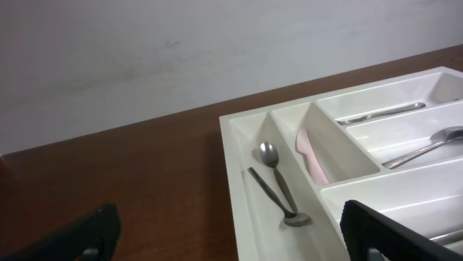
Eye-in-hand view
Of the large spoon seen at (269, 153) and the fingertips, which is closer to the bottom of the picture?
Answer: the fingertips
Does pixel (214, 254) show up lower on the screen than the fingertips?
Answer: yes
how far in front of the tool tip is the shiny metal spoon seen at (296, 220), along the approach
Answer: 12.7 centimeters
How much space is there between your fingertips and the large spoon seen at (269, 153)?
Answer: 28.5 centimeters
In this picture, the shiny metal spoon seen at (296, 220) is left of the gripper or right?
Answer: right
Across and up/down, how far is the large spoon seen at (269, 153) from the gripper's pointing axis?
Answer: right by 5.9 centimeters; down by 12.4 centimeters
